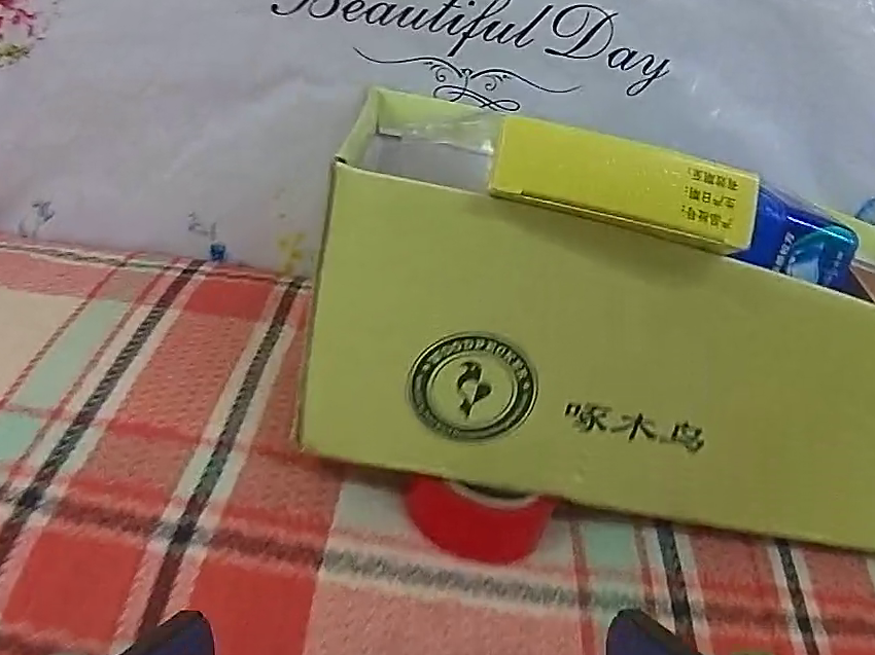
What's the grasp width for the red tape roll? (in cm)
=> 2.2
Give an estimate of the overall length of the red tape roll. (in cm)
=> 4.2
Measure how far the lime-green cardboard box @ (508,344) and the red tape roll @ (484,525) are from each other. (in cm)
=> 5.7
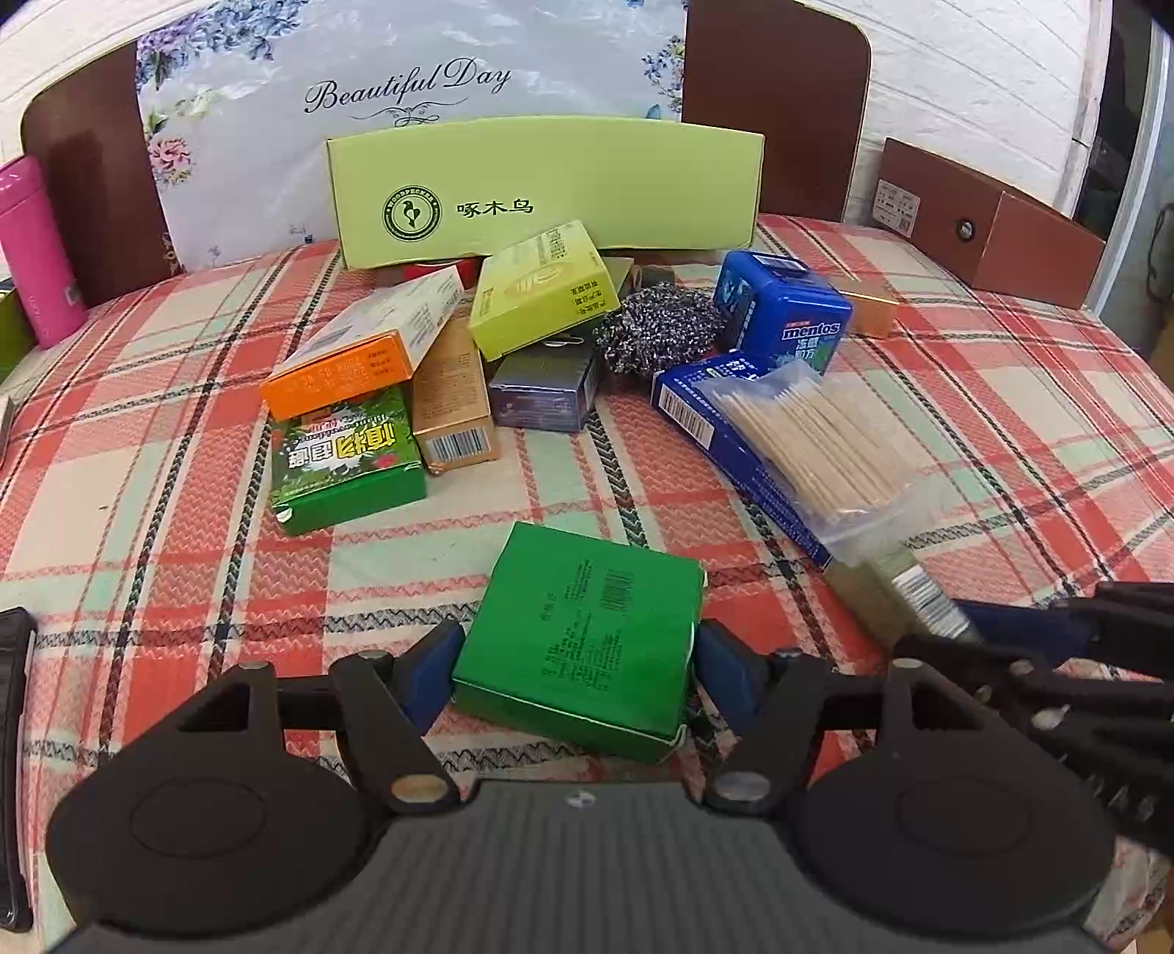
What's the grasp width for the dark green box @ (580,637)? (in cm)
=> 5.6
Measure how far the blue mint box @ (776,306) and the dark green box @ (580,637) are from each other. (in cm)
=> 18.6
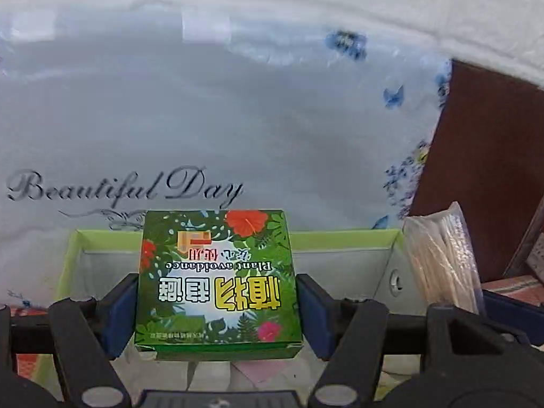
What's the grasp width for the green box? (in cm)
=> 5.5
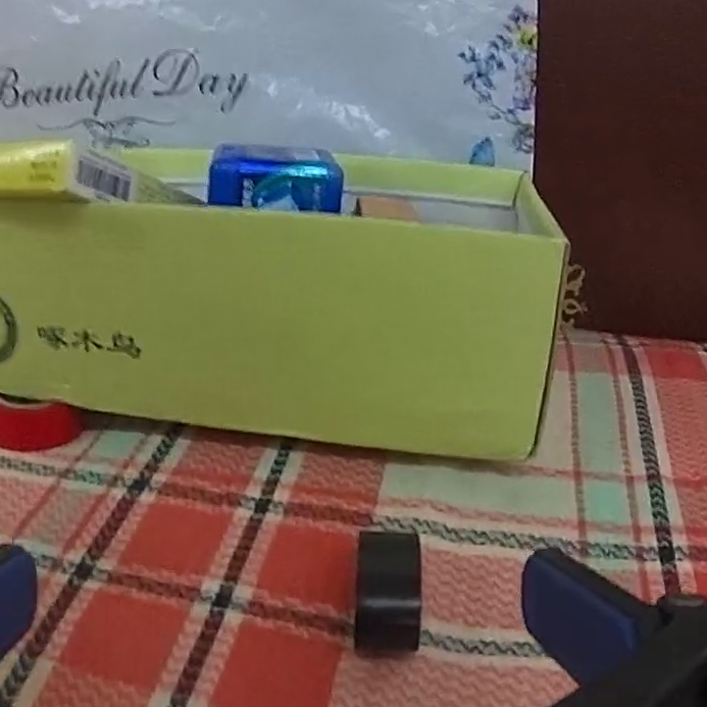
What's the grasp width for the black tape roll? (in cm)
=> 1.9
